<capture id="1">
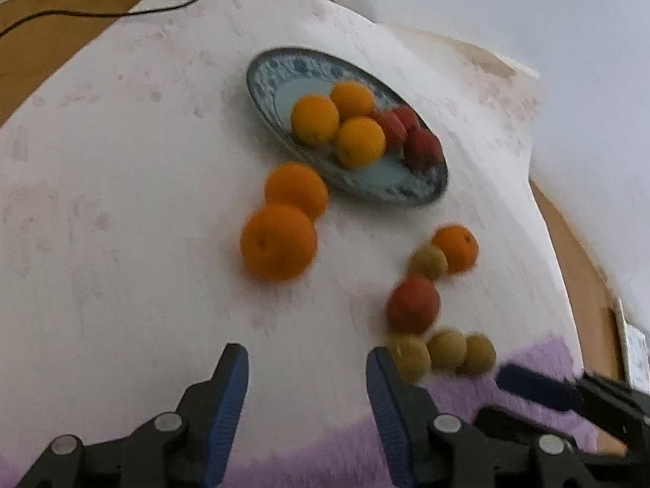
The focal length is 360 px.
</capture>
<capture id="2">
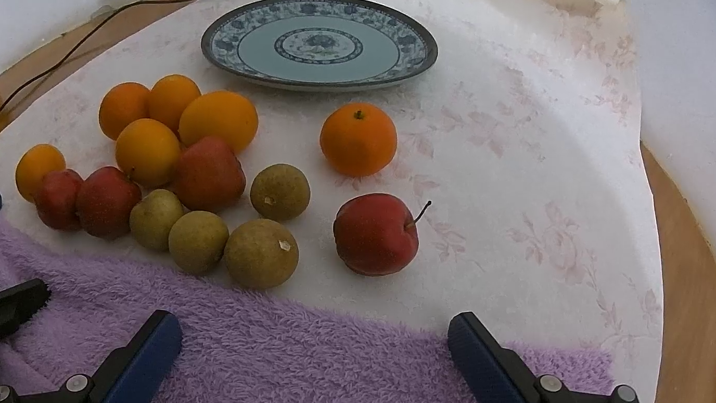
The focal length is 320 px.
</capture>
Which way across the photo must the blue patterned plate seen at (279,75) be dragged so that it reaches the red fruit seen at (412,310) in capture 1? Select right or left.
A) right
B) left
A)
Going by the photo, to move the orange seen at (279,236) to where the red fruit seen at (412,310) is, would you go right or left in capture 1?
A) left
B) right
B)
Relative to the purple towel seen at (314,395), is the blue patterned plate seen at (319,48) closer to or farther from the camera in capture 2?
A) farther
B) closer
A)
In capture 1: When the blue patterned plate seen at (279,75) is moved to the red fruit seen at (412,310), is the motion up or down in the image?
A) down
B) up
A)
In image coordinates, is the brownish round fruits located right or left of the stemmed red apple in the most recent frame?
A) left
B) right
A)
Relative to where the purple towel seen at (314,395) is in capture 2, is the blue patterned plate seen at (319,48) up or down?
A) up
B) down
A)
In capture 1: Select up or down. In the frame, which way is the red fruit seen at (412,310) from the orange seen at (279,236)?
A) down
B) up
A)
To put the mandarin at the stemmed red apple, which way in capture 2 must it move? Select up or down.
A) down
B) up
A)
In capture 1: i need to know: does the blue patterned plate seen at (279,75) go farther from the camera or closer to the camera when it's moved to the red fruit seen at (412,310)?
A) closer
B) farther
A)
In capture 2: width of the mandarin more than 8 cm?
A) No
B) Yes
A)
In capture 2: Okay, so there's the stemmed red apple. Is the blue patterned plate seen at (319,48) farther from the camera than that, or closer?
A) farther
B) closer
A)
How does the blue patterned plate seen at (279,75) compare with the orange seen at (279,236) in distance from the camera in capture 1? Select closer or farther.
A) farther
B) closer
A)
